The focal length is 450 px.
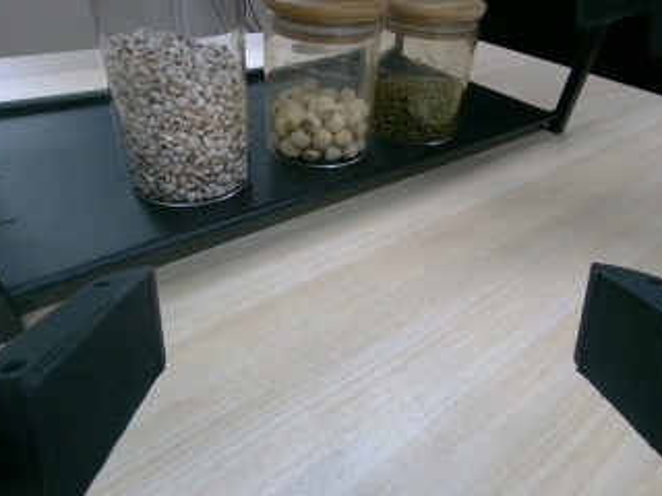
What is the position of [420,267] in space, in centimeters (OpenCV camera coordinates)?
(4.4, 1.0, 22.0)

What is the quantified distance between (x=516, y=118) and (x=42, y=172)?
336 millimetres

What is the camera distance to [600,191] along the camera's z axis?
0.299 meters

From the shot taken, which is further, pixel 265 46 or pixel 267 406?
pixel 265 46

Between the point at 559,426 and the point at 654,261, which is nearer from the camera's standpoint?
the point at 559,426

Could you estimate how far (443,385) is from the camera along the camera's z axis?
0.543 ft

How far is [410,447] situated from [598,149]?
31.8 cm

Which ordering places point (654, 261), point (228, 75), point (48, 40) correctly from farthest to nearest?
point (48, 40), point (654, 261), point (228, 75)

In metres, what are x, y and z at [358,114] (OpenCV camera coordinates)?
(0.017, -0.080, 0.269)

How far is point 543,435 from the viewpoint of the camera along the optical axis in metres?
0.152

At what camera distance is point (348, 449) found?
0.143 m

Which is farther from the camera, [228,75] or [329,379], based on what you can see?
[228,75]

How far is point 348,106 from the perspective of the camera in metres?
0.262

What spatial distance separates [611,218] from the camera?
27.1 cm

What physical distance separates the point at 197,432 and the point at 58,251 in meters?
0.110

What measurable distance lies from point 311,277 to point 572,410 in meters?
0.116

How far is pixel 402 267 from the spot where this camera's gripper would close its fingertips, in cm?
10.8

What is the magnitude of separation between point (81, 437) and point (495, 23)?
0.888m

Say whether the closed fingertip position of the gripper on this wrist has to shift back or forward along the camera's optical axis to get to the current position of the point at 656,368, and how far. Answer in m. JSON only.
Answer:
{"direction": "back", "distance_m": 0.039}

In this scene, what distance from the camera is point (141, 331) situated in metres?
0.084

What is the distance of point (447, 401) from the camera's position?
0.526 feet

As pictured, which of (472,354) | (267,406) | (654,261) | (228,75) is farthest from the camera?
(654,261)

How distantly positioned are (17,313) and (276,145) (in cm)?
16.5

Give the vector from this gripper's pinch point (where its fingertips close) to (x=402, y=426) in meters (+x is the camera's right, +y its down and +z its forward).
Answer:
(0.014, 0.053, 0.038)

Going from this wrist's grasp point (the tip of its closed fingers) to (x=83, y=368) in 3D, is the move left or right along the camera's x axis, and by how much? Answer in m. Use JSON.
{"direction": "left", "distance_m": 0.047}

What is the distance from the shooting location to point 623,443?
0.497ft

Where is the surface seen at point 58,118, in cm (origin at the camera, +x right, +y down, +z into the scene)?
(-18.6, -8.8, 30.6)
